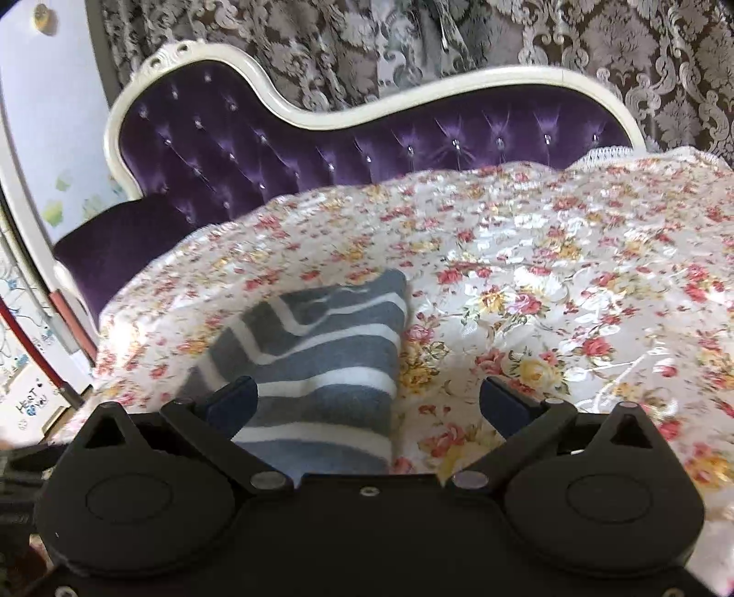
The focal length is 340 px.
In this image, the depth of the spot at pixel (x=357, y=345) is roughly 7.8 in.
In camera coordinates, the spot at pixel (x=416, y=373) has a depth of 8.9 in.
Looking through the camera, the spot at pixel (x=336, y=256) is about 16.1 in away.
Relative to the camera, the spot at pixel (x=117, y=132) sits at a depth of 24.4 in.
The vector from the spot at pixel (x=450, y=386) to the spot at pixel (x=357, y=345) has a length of 2.6 in.
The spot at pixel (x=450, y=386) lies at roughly 8.1 in from the camera.
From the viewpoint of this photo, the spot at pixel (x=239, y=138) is 28.1 in away.
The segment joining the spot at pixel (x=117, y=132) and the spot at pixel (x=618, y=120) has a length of 45.3 in.
